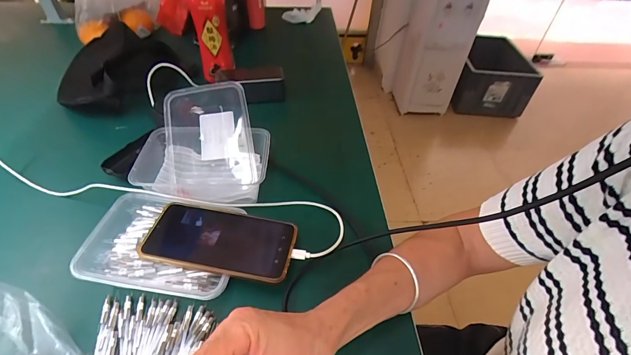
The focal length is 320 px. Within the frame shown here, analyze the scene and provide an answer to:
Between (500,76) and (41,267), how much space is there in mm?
2153

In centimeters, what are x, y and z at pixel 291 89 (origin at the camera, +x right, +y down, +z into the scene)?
(-4.9, -18.1, 65.6)

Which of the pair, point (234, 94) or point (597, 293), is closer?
point (597, 293)

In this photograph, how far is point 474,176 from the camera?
169.6 centimetres

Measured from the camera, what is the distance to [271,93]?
0.651 metres

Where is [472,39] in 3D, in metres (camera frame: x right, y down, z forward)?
(0.801, -0.706, 1.622)

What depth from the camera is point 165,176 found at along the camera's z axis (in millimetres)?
466

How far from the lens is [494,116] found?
2006 millimetres

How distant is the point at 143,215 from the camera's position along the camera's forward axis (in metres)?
0.409

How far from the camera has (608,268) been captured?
0.239 metres

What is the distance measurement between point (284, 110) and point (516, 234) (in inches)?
19.86

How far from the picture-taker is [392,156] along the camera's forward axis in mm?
1694

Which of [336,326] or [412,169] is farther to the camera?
[412,169]

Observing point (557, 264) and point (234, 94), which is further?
point (234, 94)

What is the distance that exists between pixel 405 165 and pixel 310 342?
149.9 centimetres

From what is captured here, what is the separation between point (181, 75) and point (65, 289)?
16.60 inches

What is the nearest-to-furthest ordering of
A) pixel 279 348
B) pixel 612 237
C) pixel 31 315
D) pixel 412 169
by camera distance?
pixel 279 348, pixel 612 237, pixel 31 315, pixel 412 169

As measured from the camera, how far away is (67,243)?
41.8 cm

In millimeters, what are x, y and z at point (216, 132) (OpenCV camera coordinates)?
(-147, -67, 470)

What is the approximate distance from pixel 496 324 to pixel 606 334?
32.4 cm

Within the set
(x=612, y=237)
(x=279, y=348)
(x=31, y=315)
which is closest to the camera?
(x=279, y=348)

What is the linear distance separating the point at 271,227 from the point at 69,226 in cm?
29.5

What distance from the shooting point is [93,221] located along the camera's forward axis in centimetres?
43.6
